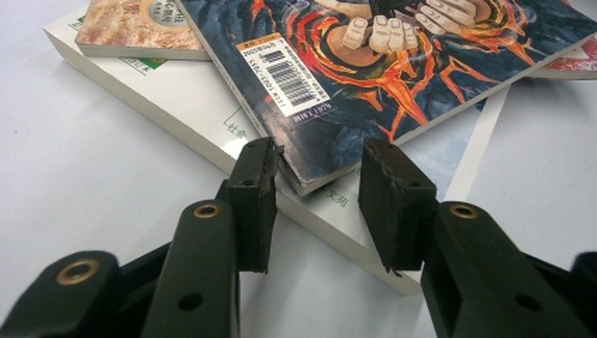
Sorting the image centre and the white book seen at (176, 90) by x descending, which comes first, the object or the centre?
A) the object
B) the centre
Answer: B
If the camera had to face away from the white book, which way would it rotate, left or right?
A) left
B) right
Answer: B
